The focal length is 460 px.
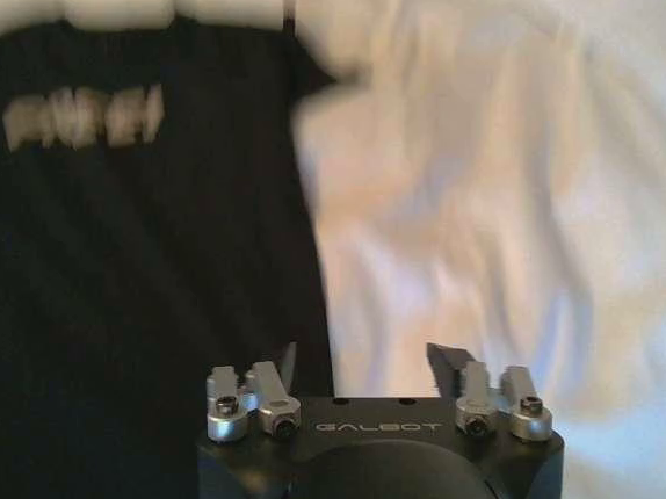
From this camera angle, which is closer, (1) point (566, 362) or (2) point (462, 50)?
(1) point (566, 362)

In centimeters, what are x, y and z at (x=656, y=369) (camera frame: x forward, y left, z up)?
(31.4, -22.9, -8.5)

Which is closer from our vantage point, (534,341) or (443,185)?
(534,341)

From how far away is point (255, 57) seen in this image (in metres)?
0.500

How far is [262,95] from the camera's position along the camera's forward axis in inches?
17.89

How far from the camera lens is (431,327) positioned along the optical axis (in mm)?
316

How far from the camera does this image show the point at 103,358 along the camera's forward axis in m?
0.319

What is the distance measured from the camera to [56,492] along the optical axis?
0.887 feet

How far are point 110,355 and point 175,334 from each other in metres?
0.047

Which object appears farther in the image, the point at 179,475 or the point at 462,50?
the point at 462,50

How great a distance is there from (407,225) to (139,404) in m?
0.232

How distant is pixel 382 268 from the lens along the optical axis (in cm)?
34.3

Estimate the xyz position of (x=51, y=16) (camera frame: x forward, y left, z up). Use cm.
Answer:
(61.1, 37.7, 31.2)

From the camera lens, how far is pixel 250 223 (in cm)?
37.4

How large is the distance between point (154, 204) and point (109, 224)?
1.60 inches

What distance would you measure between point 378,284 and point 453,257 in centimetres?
6.1

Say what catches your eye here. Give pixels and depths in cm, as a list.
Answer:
- shirt [138,264]: 36.2 cm

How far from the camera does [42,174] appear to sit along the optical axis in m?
0.436
